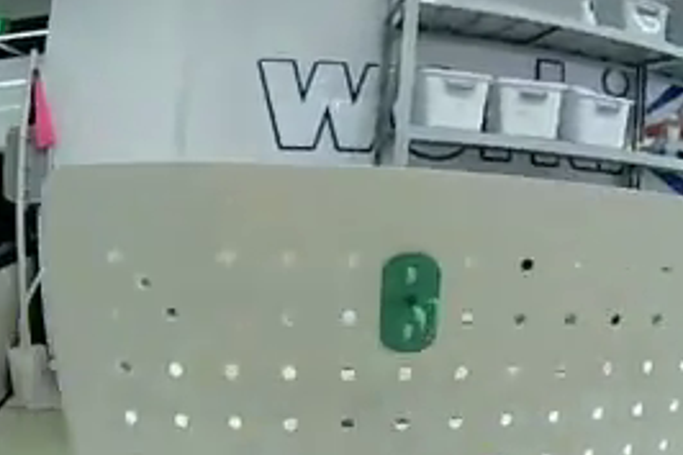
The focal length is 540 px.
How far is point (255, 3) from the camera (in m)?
2.33
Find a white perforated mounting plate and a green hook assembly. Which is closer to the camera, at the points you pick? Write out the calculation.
White perforated mounting plate: at (627, 397), depth ~ 27.1 cm
Green hook assembly: at (412, 302), depth ~ 23.5 cm
Depths: 23.5 < 27.1
Answer: green hook assembly
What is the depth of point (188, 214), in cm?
20.8
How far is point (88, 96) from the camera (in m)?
2.16
